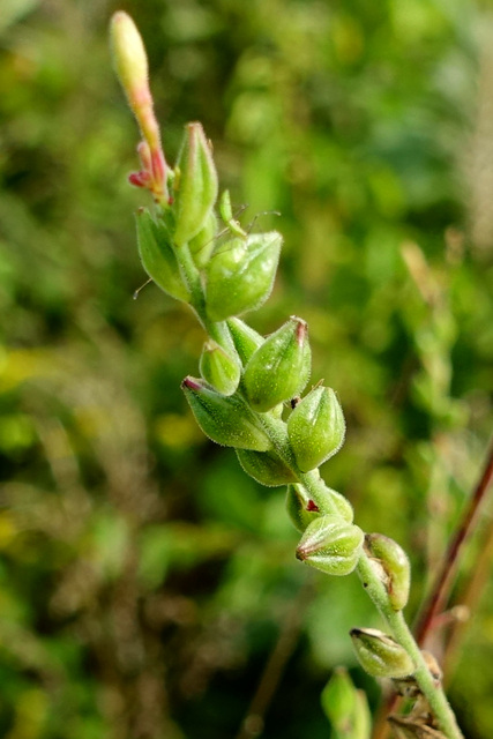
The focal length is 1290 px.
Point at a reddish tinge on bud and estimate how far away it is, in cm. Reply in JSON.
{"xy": [140, 103], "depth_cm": 8.8}
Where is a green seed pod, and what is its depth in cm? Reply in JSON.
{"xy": [193, 185], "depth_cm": 8.5}
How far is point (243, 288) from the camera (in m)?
0.086
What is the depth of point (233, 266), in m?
0.087
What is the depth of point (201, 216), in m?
0.085
